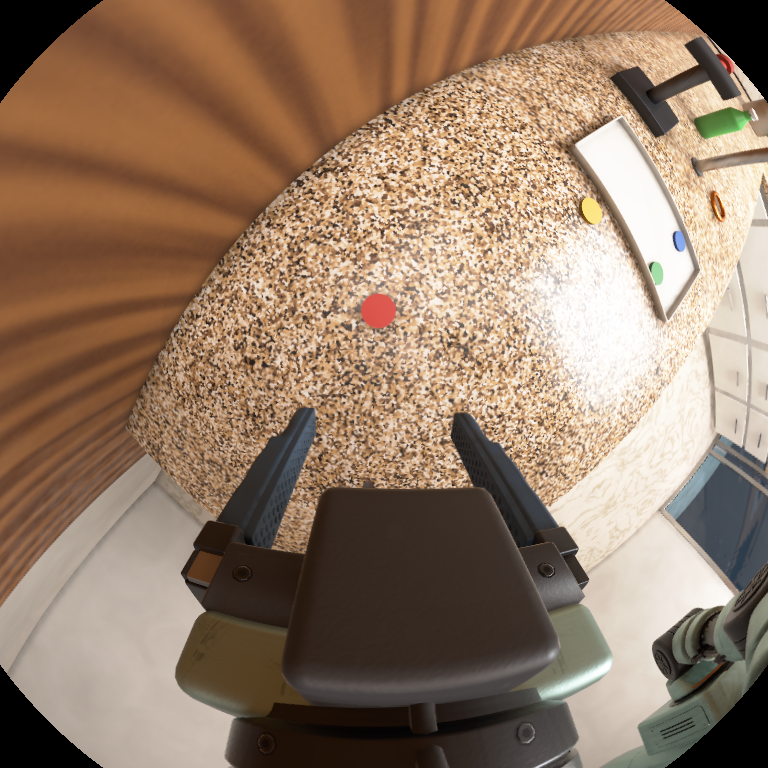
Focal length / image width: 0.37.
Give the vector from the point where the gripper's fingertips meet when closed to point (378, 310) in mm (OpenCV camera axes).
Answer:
(-7, -116, 186)

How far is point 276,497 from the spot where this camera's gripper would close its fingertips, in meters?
0.086

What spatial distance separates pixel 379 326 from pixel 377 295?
1.56 inches

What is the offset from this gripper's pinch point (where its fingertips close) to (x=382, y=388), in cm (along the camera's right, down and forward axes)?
(-0.2, -1.7, 22.6)

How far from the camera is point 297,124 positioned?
198 mm

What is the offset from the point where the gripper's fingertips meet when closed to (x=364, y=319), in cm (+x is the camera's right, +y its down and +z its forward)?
(-2.5, -10.5, 18.9)

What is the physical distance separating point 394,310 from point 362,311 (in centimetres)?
4.0

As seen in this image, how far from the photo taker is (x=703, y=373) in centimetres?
135.4

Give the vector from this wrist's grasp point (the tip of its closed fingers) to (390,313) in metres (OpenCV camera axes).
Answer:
(0.008, -0.112, 0.187)

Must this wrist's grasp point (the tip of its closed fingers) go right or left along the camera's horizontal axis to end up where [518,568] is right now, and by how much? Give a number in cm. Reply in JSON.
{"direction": "right", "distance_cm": 1.8}

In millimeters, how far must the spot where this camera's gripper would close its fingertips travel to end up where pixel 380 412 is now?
238

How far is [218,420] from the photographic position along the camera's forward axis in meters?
0.406

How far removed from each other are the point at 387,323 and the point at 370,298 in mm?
38

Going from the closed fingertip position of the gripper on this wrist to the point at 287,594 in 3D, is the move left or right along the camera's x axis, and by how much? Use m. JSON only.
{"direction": "left", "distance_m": 0.019}

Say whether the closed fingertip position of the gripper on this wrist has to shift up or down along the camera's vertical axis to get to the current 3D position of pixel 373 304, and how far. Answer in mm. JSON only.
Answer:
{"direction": "up", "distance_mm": 123}

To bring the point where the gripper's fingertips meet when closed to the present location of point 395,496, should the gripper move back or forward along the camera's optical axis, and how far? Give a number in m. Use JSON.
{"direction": "back", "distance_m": 0.121}

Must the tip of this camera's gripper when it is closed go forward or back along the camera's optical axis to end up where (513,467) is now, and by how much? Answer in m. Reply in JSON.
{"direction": "back", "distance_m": 0.059}

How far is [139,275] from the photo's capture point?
0.201m

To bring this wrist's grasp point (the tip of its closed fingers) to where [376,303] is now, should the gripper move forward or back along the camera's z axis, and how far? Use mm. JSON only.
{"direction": "forward", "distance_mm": 183}

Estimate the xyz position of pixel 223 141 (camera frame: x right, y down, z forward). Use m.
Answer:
(-0.135, -0.204, 0.152)
